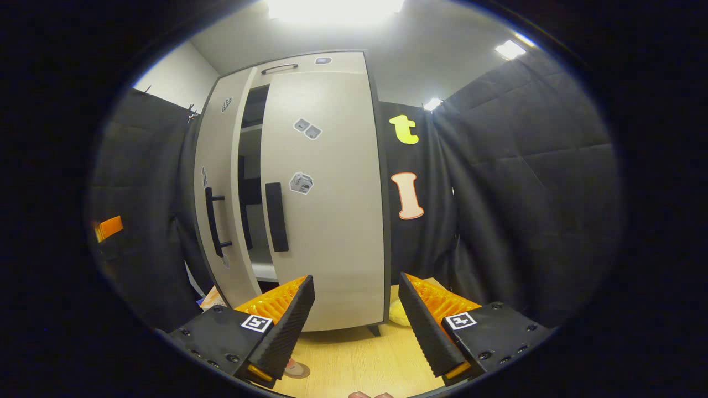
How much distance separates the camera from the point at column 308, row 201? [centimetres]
33.8

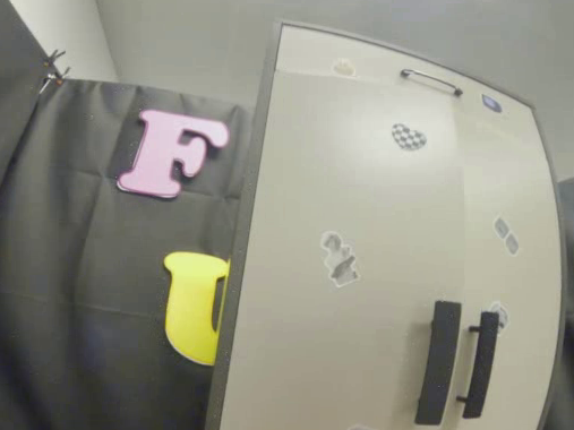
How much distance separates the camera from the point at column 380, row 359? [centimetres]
43.1

